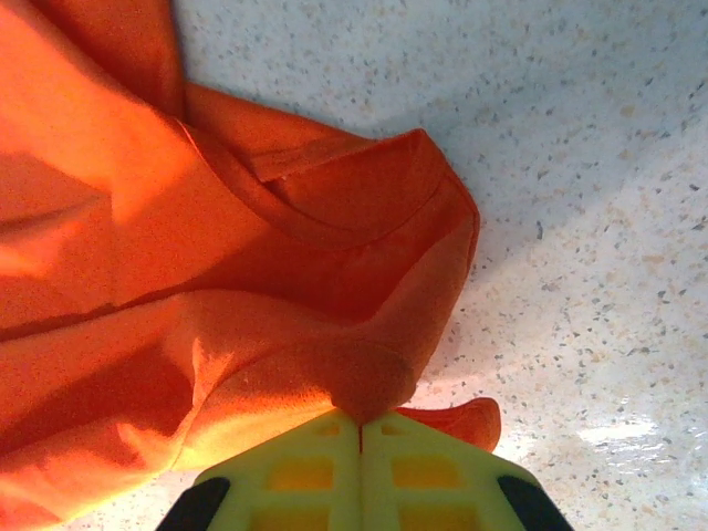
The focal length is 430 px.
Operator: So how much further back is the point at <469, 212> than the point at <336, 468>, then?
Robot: around 12.6 cm
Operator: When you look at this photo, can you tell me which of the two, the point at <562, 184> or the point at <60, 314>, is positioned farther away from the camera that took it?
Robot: the point at <60, 314>
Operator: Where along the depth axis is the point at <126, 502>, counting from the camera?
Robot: around 28.8 cm
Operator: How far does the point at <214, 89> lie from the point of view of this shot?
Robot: around 23.0 cm
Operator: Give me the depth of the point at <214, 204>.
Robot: around 22.1 cm
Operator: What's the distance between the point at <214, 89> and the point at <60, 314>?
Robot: around 17.0 cm
